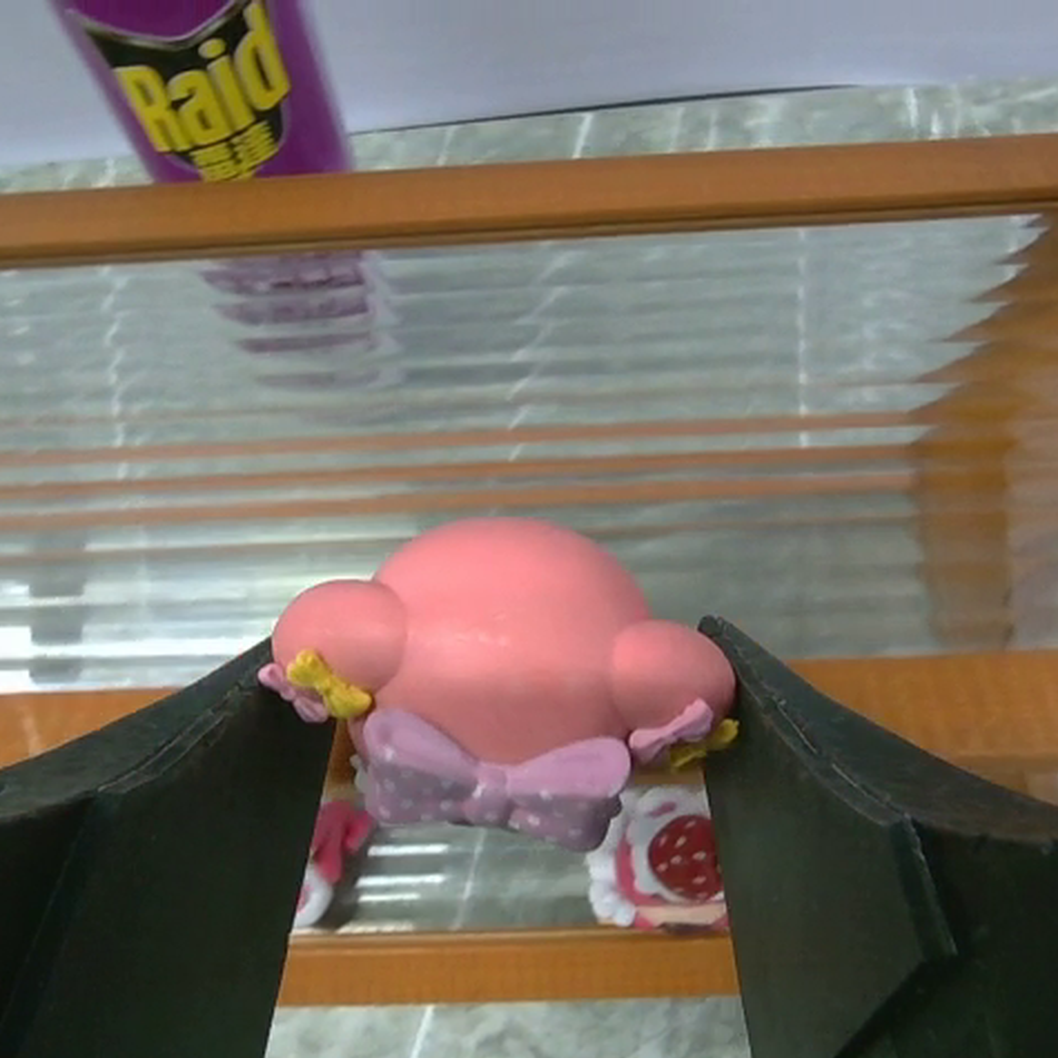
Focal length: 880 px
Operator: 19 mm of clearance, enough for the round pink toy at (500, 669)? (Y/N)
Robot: N
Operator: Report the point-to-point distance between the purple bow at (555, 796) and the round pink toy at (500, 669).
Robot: 15 mm
